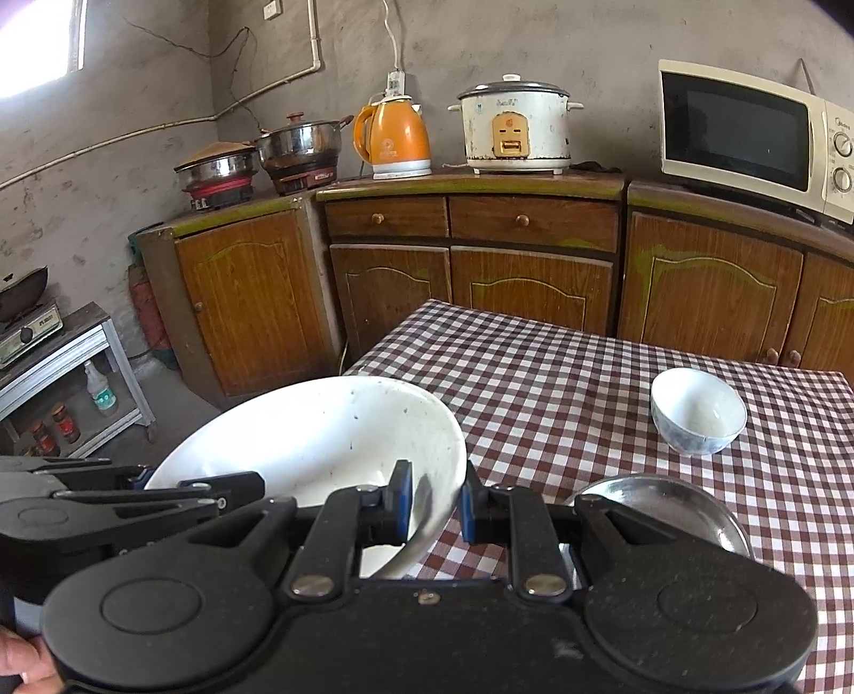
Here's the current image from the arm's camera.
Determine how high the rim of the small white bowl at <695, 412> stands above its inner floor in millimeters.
52 millimeters

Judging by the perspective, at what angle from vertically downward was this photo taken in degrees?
60°

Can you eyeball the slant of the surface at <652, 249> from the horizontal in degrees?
88°

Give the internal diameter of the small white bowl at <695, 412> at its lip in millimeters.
120 millimeters

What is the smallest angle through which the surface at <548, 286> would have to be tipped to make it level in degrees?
87°

